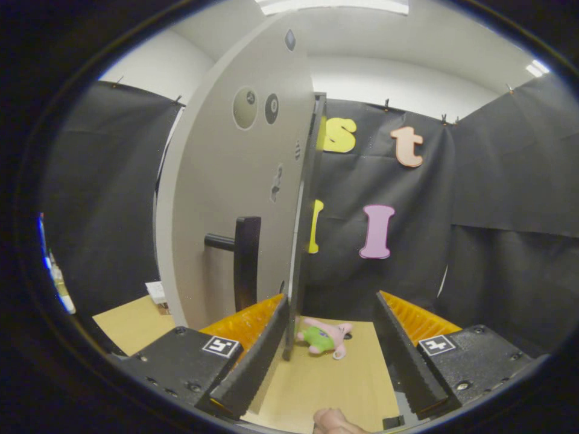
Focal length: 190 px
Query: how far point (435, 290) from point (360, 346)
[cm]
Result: 52.7 cm
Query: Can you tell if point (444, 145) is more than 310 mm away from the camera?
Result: Yes
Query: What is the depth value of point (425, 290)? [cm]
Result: 75.8 cm
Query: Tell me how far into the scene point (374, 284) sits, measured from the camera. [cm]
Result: 87.0 cm
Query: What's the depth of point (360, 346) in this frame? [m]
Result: 0.602 m
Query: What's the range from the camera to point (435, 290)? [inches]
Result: 28.8 in
